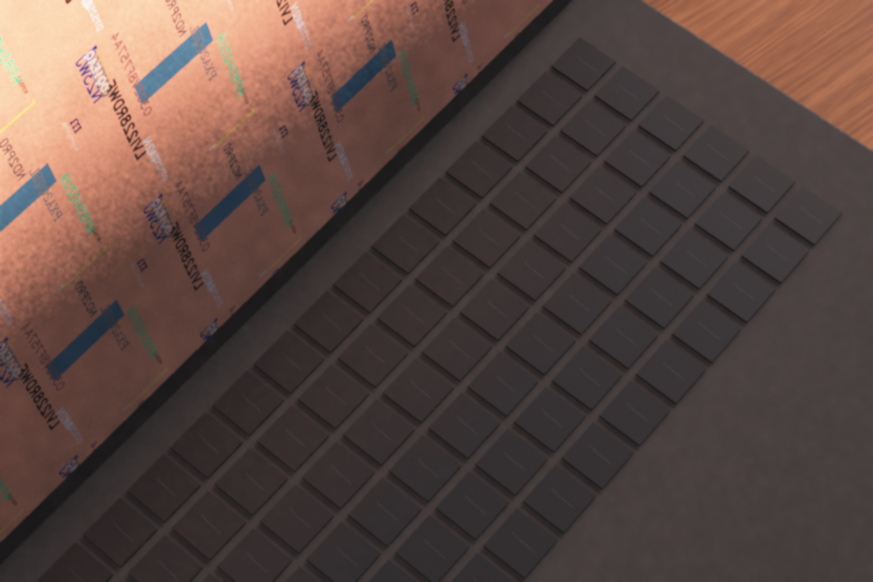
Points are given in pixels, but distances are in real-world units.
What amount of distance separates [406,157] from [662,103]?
0.297 ft

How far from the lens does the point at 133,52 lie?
1.706 ft

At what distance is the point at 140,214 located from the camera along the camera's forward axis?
0.553 meters

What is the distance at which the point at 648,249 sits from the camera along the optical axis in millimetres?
631

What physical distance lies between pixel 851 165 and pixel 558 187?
0.327 ft

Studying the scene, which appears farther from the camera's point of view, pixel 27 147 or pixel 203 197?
pixel 203 197

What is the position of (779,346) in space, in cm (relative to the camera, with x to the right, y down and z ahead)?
(11.0, 1.8, 61.5)

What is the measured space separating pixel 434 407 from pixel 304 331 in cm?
5.0

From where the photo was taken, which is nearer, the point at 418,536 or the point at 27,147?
the point at 27,147

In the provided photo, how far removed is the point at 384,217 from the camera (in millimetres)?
638

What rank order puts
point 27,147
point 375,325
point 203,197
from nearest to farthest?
point 27,147 < point 203,197 < point 375,325

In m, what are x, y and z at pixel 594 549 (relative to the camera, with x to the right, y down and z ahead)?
(0.048, 0.078, 0.581)

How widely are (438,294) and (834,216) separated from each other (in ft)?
0.442

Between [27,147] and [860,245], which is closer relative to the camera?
[27,147]

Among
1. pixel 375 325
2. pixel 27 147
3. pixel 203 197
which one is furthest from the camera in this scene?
pixel 375 325

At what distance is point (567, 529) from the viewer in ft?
1.917

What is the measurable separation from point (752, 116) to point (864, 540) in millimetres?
156

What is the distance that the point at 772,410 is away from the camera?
23.78 inches

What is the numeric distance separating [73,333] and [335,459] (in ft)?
0.305

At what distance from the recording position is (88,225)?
0.538 m

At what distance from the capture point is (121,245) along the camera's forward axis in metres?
0.553

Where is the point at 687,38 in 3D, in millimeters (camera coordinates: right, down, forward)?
(88, -89, 673)

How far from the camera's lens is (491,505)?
1.926 ft
